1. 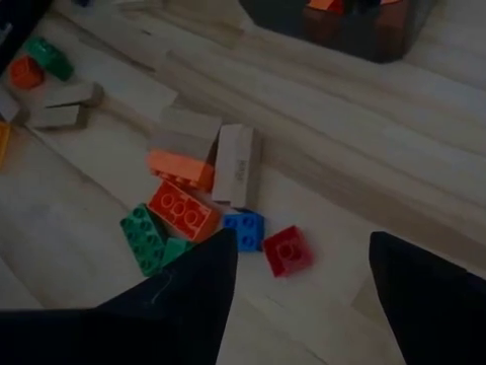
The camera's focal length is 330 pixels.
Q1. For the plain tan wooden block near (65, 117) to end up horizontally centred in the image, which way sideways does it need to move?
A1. right

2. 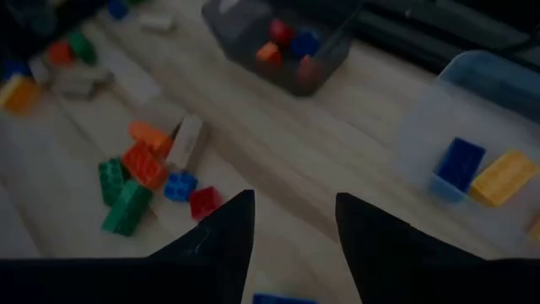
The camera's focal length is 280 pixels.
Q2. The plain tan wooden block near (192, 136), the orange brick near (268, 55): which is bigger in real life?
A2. the plain tan wooden block

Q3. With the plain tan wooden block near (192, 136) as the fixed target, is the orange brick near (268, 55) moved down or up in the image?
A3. down

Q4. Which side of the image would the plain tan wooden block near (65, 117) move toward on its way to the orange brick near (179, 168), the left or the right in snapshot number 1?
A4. right

